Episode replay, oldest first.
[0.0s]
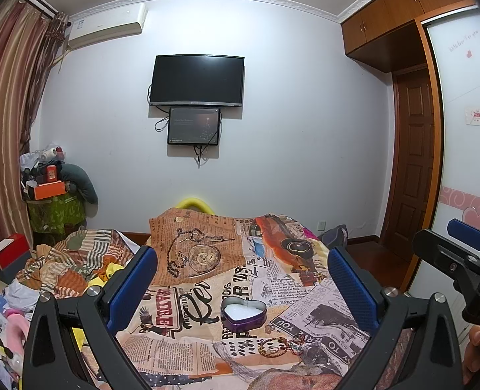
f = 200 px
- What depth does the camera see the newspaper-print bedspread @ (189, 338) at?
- 31.8 centimeters
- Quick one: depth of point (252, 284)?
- 51.7 centimeters
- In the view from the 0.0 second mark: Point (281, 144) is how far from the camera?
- 164.5 centimeters
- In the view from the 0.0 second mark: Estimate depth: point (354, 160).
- 178.9 centimeters
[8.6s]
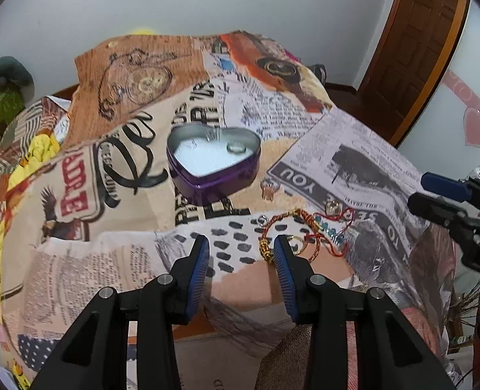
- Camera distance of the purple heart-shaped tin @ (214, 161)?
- 20.0 centimeters
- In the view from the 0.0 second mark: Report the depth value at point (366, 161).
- 181.6 centimeters
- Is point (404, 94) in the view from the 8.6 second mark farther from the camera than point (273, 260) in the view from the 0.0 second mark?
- yes
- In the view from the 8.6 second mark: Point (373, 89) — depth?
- 152.0 centimeters
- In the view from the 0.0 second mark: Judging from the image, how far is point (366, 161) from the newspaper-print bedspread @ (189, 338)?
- 215.8 centimeters
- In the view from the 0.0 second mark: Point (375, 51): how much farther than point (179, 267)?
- 54.7 centimeters
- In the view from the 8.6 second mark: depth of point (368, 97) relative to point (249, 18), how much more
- 61.2 centimeters
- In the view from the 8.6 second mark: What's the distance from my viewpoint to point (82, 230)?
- 16.4 centimeters
